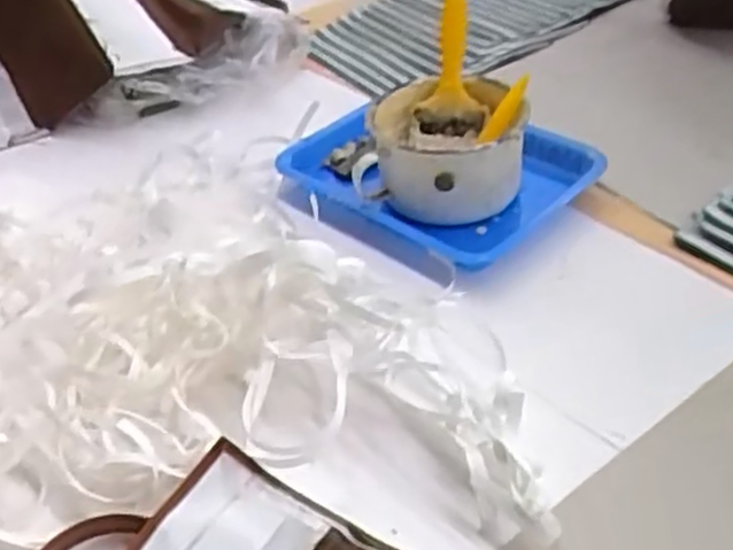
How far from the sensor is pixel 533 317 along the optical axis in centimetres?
72.6

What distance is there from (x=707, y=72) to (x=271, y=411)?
2.371 ft

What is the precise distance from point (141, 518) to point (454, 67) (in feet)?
1.609

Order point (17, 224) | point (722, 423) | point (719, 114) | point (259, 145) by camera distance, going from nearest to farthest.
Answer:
point (722, 423), point (17, 224), point (259, 145), point (719, 114)

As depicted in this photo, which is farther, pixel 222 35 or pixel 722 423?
pixel 222 35

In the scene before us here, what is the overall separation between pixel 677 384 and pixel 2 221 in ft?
1.916

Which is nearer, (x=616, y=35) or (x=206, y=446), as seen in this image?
(x=206, y=446)

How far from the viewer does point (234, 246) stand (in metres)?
0.663

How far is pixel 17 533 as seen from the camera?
22.31 inches

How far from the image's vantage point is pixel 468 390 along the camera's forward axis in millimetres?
592

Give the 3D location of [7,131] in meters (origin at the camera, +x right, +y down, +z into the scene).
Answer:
(-0.441, -0.177, 1.049)

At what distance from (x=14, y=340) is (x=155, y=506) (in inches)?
8.90

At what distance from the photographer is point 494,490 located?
54.2 centimetres

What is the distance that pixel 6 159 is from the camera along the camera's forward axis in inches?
40.74

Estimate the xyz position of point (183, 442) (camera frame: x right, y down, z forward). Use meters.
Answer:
(-0.128, 0.117, 0.602)

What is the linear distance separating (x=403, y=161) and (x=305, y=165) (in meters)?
0.163

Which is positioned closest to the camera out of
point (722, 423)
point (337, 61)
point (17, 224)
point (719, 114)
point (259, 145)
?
point (722, 423)

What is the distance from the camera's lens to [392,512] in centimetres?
57.1

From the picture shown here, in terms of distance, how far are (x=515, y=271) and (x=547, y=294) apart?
3.4cm

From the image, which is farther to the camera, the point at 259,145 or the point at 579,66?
the point at 579,66

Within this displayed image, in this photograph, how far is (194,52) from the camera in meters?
1.061

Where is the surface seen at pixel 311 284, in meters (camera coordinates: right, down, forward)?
(-0.042, 0.007, 0.653)

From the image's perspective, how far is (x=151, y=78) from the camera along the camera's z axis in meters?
1.022
